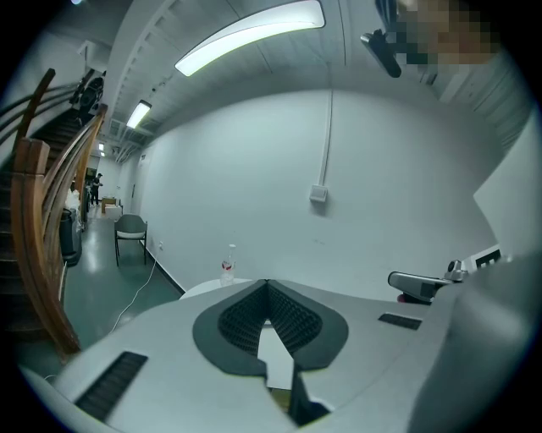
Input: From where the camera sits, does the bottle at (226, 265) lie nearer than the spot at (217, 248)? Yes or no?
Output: yes
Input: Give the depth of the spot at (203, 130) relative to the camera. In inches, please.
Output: Maybe 46.7in.
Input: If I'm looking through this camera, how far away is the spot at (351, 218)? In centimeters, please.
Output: Roughly 62.6cm from the viewpoint.
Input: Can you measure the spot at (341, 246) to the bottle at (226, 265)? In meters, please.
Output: Looks like 0.606m.
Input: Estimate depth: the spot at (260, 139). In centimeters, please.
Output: Its depth is about 87.8cm.
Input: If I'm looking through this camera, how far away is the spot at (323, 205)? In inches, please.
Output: Roughly 27.2in.
